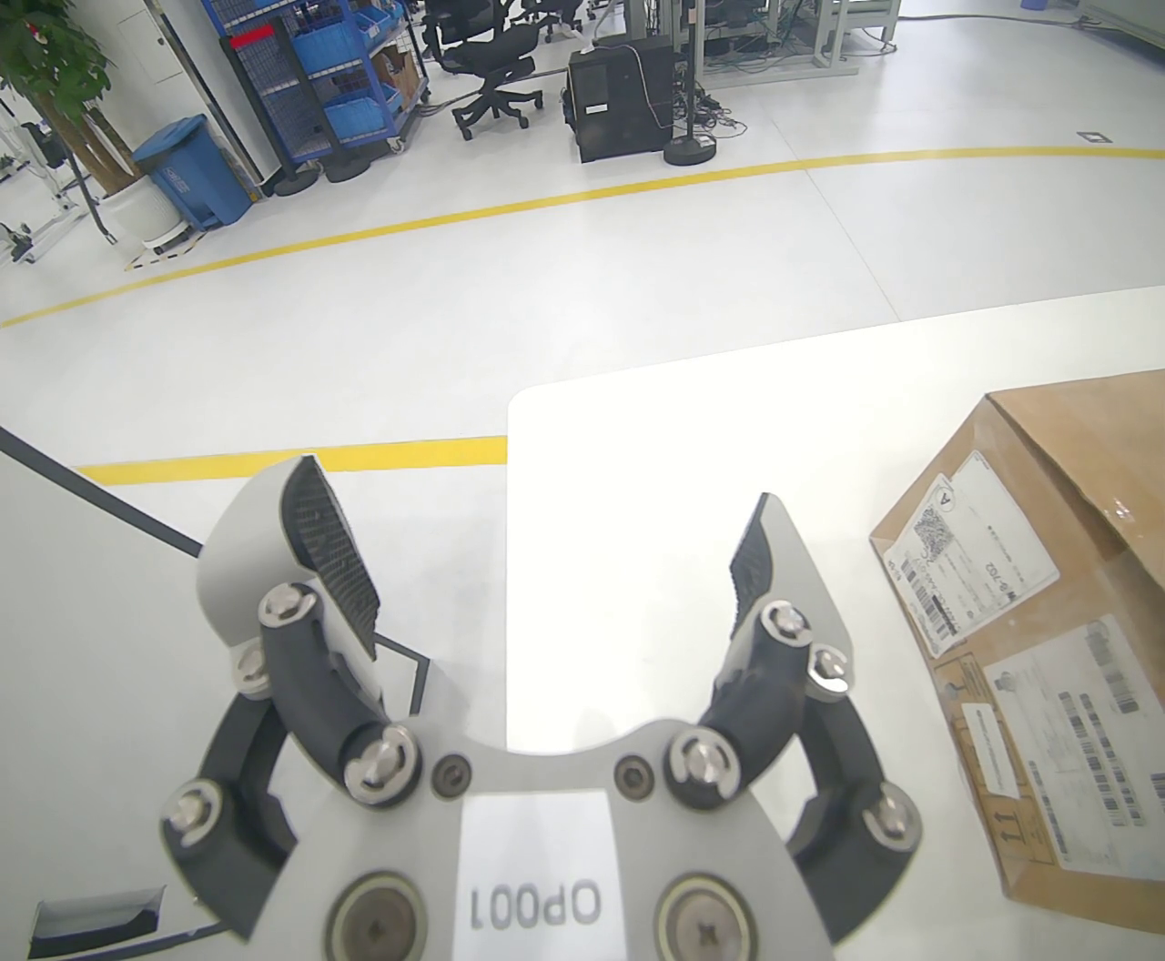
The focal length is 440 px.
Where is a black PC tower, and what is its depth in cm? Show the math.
Pixel: (616, 85)
Edges: (565, 99), (672, 99)
Size in pixels = 672 - 565 = 107 px
Real size ~ 50.7 cm
Distance from the camera = focal length * real size / size in pixels = 440 * 50.7 / 107 = 208.5 cm
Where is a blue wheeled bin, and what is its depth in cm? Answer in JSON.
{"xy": [184, 161], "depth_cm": 226.0}
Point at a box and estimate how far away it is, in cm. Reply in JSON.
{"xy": [1021, 555], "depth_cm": 19.8}
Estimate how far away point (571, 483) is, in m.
0.421
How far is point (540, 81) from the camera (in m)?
3.060
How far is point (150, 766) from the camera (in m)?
0.344
